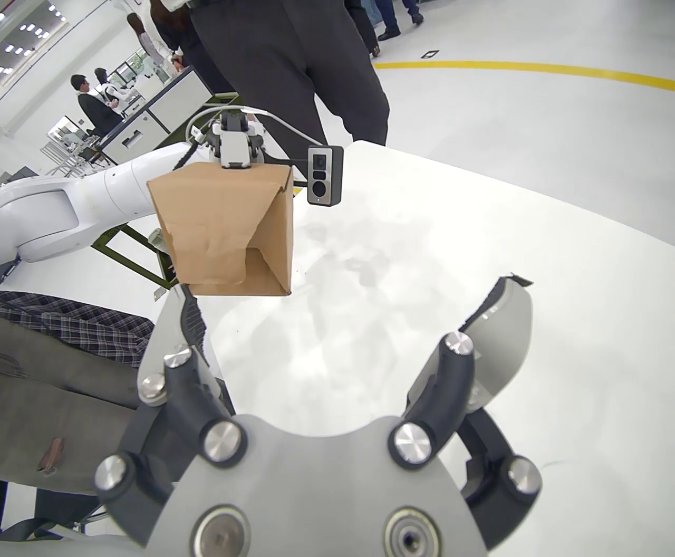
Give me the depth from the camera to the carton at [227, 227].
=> It's about 15.2 centimetres away.
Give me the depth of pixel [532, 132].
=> It's about 114.8 centimetres away.
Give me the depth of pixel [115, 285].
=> It's about 220.6 centimetres away.
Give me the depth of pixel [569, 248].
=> It's about 31.6 centimetres away.
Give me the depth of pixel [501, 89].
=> It's about 138.5 centimetres away.
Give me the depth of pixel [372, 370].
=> It's about 35.9 centimetres away.
